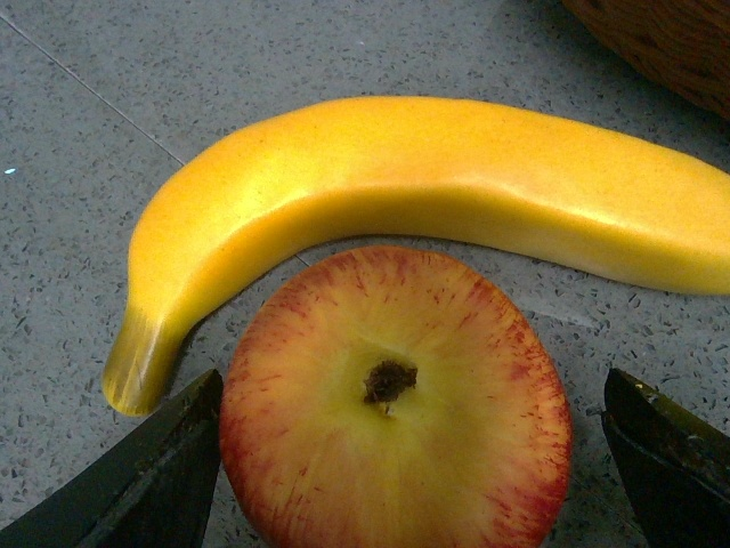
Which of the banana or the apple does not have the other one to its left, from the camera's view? The apple
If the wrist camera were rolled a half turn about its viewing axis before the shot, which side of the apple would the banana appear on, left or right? Left
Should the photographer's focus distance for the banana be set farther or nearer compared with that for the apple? Farther
